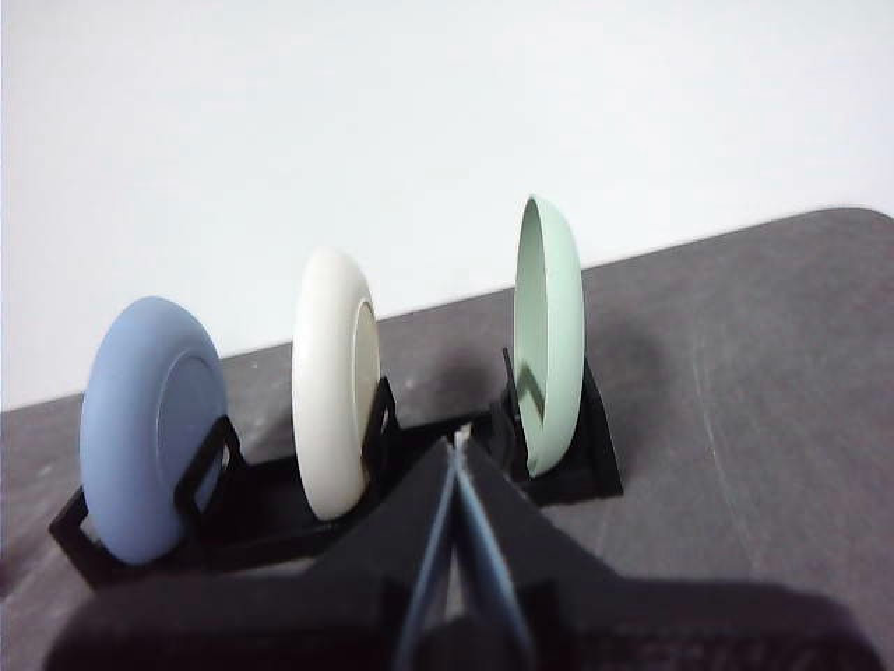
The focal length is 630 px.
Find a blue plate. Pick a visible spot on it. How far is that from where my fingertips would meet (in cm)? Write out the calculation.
Where the fingertips would meet: pixel (457, 455), depth: about 13.4 cm
Blue plate: pixel (157, 390), depth: about 43.0 cm
Forward = object depth - fingertip depth = 43.0 - 13.4 = 29.6 cm
Right of the fingertips: about -20.4 cm
Down from the fingertips: about 1.3 cm
Distance = sqrt(forward^2 + right^2 + down^2) = sqrt(29.6^2 + (-20.4)^2 + 1.3^2) = 36.0 cm
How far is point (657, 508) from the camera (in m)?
0.42
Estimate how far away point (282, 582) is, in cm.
5.7
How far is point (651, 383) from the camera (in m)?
0.55
